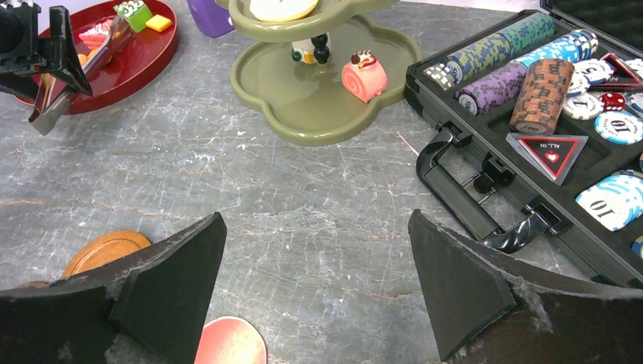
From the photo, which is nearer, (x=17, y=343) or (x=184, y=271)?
(x=17, y=343)

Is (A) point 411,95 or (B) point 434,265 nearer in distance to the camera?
(B) point 434,265

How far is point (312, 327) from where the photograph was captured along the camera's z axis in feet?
1.001

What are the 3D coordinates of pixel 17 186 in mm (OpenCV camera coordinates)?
(-422, 4, 454)

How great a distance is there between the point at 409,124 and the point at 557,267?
21.9 centimetres

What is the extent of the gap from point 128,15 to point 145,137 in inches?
11.39

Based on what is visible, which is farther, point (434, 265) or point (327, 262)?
point (327, 262)

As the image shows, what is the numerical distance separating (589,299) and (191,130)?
0.480 m

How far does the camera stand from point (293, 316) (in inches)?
12.31

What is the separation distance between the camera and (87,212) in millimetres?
413

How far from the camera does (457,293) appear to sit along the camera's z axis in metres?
0.098

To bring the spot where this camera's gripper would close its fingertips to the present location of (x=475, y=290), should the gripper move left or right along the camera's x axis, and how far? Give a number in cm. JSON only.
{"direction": "right", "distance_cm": 4.3}

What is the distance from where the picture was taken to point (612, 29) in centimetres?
37.9

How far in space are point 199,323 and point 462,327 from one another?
8.9 cm

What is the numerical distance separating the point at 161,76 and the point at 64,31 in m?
0.133

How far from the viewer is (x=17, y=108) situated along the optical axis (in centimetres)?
54.9

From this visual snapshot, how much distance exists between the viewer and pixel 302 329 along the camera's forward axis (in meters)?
0.306

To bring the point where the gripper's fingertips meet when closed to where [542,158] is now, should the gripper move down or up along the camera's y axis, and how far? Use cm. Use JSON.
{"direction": "up", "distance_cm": 4.0}

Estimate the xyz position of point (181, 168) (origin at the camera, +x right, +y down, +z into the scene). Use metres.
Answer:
(-0.182, -0.019, 0.430)

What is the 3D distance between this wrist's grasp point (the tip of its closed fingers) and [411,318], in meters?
0.202

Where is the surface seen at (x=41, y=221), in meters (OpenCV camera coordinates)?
(-0.357, 0.048, 0.416)

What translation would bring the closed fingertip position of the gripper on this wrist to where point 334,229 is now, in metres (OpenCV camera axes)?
(0.017, 0.033, 0.206)

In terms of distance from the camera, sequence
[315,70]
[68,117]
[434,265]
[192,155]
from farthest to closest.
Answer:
[68,117] > [315,70] > [192,155] > [434,265]

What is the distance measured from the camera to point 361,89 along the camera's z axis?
42.7cm

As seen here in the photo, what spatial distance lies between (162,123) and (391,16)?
40.5 centimetres

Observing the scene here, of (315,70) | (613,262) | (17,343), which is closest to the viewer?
(17,343)

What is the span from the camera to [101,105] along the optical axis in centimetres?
51.5
